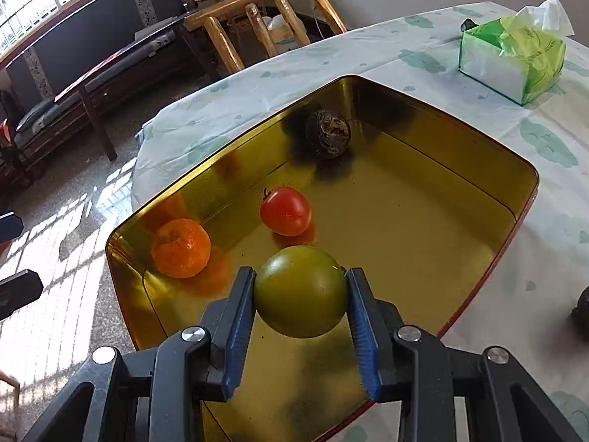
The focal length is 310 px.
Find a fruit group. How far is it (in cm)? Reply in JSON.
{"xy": [300, 296], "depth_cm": 10.1}
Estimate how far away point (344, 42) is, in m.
0.393
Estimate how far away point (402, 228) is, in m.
0.195
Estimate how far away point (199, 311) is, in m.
0.186
